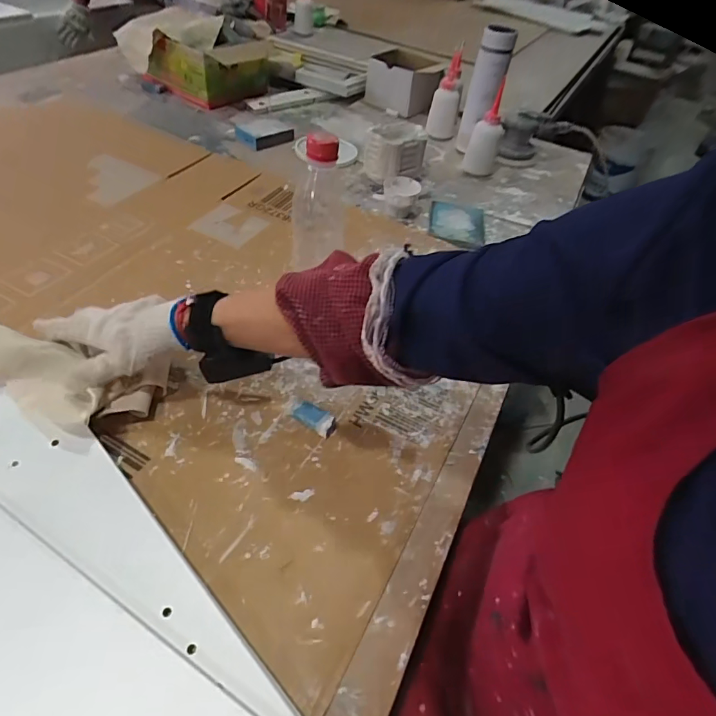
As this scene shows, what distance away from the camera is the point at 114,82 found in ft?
3.518

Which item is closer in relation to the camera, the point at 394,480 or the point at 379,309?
the point at 379,309

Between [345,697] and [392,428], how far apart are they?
237 mm

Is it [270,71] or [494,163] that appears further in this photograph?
[270,71]

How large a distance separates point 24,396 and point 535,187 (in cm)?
92.5

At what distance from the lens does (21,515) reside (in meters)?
0.365

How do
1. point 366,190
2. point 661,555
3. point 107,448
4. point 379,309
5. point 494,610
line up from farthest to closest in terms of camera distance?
point 366,190 > point 107,448 > point 494,610 > point 379,309 > point 661,555

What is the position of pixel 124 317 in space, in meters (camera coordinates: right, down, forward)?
(-0.218, -0.038, 0.430)

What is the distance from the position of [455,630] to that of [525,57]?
2.017 m

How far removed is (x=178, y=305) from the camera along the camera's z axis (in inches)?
16.00

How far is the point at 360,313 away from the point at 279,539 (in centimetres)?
21.5

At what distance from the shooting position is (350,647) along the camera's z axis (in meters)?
0.353

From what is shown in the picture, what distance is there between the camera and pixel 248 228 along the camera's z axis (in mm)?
719

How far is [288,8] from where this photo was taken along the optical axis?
1.560 metres

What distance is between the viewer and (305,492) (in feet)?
1.418

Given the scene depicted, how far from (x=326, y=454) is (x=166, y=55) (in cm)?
95.4

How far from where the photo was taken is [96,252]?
0.636m

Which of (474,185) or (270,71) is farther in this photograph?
(270,71)

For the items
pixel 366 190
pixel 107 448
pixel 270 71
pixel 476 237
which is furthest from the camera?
pixel 270 71

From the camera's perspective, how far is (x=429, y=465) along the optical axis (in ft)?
1.523

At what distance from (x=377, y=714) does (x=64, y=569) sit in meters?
0.252

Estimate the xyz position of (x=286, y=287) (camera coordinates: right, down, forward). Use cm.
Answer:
(-5.6, -5.6, 36.3)

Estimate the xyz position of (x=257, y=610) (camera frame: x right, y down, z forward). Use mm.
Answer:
(-79, 199, 363)
